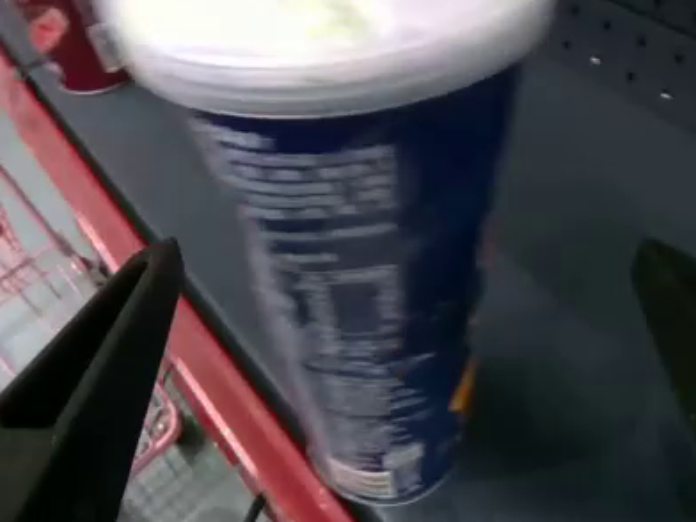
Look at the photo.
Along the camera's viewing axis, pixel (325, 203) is 3.5 in out.
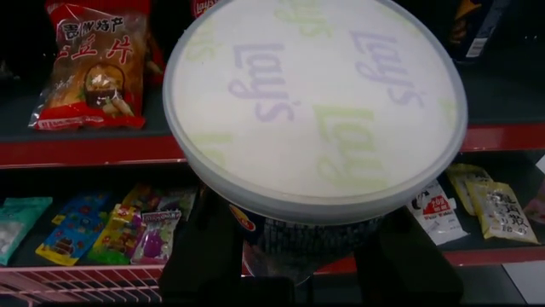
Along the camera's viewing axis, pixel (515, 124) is 16.1 in out.
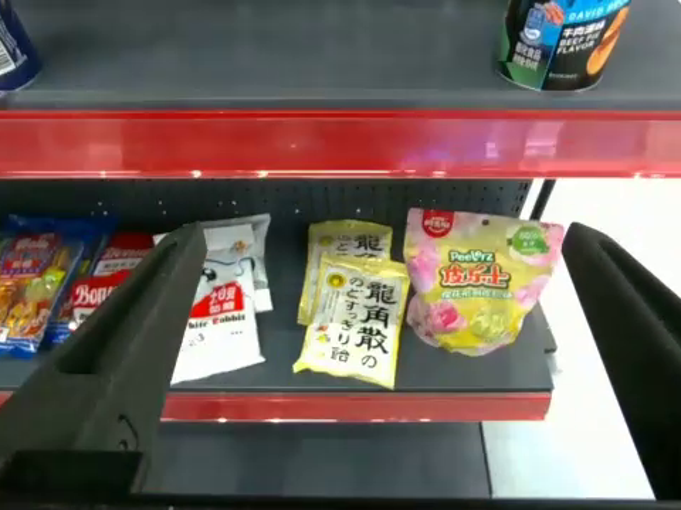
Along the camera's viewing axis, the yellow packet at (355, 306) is 25.1 in out.
